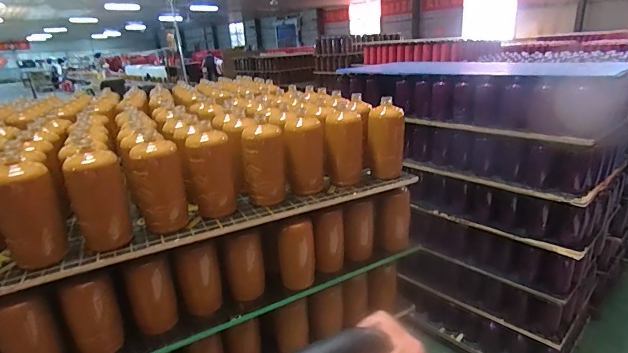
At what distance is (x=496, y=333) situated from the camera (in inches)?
67.17

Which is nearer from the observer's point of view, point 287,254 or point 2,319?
point 2,319

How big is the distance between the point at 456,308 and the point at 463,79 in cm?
109.0

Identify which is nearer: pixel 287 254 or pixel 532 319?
pixel 287 254

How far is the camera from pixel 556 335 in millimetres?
1502

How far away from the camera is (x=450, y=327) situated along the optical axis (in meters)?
1.848

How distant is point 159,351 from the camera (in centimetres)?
71.0

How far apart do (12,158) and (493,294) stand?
1807 millimetres

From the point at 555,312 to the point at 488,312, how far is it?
28.4 cm

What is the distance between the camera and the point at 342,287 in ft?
3.242

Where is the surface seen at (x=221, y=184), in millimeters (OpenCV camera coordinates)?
(-190, 16, 772)

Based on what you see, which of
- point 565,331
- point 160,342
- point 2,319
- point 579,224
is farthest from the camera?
point 565,331

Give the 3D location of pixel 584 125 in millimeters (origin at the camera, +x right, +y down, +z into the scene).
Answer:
(976, -183, 1347)

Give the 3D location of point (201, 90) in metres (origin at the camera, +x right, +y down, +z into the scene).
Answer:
(-0.445, -0.338, 1.477)

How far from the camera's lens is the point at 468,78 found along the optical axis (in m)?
1.534

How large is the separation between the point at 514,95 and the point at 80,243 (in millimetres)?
1428

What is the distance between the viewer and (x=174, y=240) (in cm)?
68.1

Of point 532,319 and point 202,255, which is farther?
point 532,319

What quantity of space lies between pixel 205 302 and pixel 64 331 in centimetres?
24.8

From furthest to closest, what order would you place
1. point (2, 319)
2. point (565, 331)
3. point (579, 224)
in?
point (565, 331), point (579, 224), point (2, 319)

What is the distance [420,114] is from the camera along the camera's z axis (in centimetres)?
170.7

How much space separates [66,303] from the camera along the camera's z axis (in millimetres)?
641

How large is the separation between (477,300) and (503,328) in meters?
0.153
